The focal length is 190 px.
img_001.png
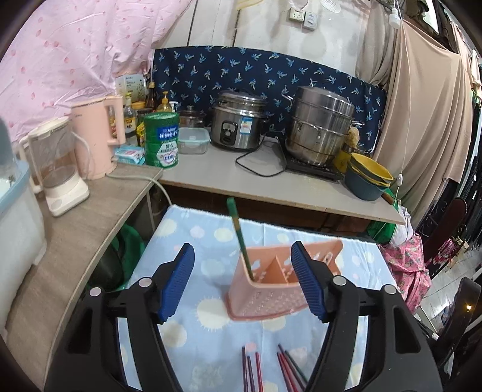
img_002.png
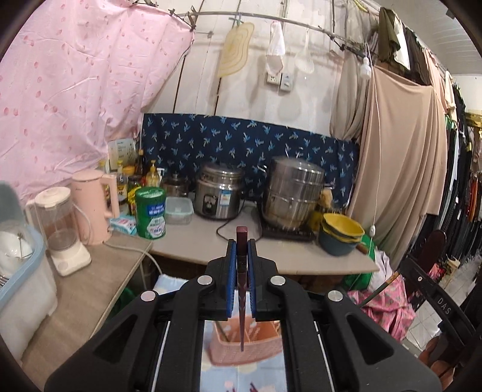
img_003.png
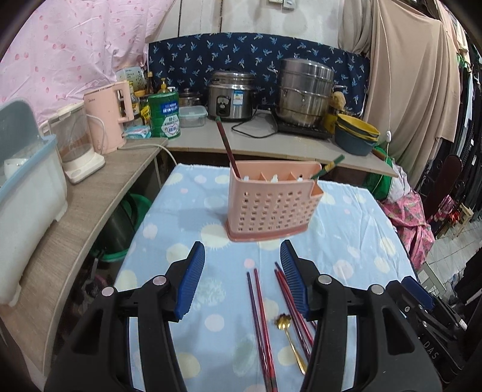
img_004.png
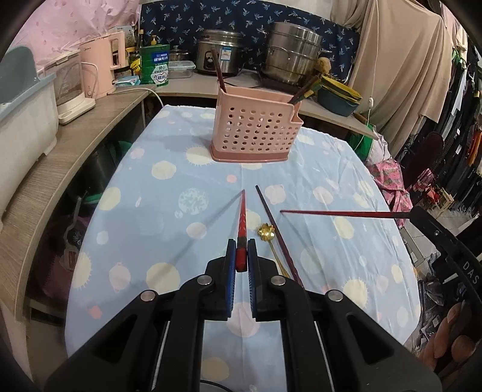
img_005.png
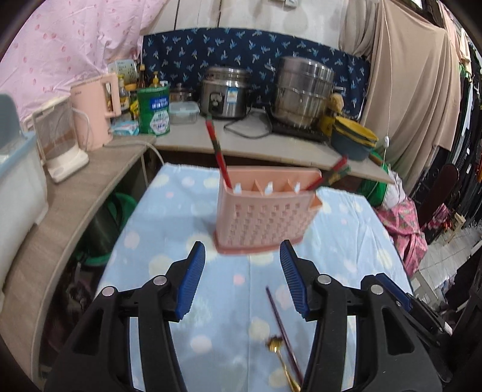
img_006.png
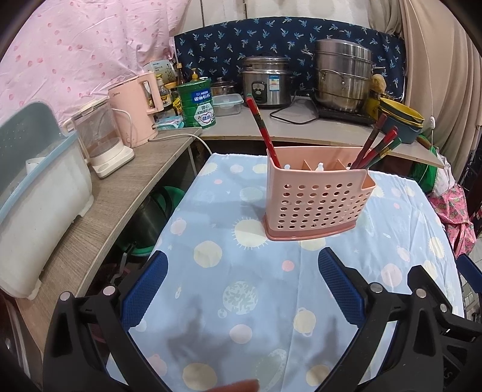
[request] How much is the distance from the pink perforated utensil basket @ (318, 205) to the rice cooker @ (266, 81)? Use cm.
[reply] 68.8
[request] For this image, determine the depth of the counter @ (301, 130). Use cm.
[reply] 61.1
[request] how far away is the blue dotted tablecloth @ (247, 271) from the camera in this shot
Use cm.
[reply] 27.0
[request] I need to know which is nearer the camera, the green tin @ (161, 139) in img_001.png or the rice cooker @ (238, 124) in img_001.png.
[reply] green tin
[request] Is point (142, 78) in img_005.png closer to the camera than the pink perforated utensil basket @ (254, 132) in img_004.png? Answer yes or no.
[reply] No.
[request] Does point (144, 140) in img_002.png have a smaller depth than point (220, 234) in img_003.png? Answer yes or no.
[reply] No.
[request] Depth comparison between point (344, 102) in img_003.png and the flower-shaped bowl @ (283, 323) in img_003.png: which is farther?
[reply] point (344, 102) in img_003.png
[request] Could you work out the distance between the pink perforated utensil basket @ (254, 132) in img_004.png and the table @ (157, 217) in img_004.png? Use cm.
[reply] 23.6
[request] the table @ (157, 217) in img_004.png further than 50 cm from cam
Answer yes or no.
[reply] No.
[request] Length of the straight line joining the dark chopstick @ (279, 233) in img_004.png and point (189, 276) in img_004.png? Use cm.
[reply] 15.3
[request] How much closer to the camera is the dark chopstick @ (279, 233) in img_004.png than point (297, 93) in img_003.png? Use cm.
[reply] 40.5
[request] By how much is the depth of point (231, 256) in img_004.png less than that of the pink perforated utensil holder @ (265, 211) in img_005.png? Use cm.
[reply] 16.9
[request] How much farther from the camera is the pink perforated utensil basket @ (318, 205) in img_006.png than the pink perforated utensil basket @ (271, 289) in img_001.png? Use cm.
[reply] 5.2
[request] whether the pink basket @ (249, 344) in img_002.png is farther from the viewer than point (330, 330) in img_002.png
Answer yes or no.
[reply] Yes.
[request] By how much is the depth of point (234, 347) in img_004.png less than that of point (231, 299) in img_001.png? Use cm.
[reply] 10.0
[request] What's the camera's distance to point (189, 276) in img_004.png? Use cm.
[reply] 22.1
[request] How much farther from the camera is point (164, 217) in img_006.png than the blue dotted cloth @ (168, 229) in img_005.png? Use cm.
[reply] 33.1
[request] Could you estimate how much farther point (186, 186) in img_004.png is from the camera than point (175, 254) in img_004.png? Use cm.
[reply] 8.0
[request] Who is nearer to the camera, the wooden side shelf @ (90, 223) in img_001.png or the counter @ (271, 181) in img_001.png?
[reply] wooden side shelf
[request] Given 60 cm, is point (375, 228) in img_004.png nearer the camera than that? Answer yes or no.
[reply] Yes.
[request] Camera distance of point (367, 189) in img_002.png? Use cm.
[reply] 100.8
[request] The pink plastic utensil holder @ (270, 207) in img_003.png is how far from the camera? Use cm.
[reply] 31.8
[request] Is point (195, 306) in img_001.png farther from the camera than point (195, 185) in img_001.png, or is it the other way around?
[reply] point (195, 185) in img_001.png
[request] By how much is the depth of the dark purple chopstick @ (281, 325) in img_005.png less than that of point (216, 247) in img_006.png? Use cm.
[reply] 7.2
